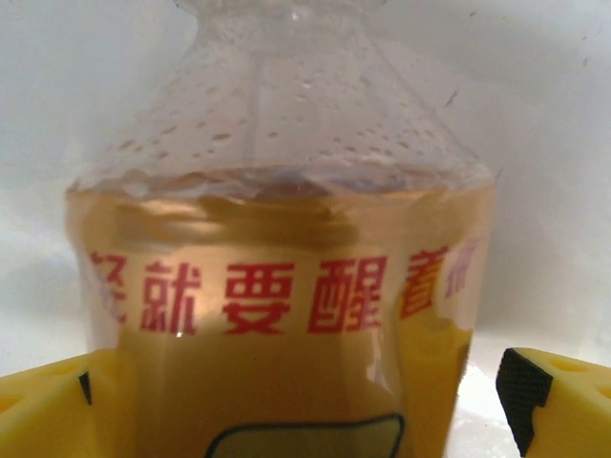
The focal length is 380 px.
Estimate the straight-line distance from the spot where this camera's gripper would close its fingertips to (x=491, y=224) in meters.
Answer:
0.058

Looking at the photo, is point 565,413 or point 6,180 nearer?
point 565,413

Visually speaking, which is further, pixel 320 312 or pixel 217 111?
pixel 217 111

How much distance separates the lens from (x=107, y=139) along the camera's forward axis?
94 mm

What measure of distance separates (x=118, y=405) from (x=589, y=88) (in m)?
0.120

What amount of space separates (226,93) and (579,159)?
0.087 metres

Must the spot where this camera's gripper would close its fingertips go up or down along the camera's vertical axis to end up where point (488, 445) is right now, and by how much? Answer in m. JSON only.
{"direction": "down", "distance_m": 0.031}

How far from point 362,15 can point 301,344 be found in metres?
0.072

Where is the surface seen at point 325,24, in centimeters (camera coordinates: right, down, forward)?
(0.4, -4.6, 8.5)

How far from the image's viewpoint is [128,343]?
2.45 inches

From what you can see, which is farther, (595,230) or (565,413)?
(595,230)

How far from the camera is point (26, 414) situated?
0.063 metres

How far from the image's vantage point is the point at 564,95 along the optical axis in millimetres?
87

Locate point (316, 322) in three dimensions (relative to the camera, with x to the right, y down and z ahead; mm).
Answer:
(2, 15, 60)

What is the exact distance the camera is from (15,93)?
0.301 feet

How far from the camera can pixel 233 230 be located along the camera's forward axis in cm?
5.7

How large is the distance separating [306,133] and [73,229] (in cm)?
6.8

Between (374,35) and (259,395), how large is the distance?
0.079 metres

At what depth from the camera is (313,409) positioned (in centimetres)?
6.3

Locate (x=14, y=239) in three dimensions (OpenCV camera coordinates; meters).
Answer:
(-0.080, 0.003, 0.102)

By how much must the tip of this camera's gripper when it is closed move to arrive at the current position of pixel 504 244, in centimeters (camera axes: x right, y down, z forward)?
(5.0, -3.1, 0.3)

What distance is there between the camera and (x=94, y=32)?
0.088 metres

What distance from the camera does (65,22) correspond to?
0.087 metres

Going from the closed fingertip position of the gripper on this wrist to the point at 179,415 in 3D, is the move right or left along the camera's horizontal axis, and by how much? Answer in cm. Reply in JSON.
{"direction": "left", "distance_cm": 2.3}
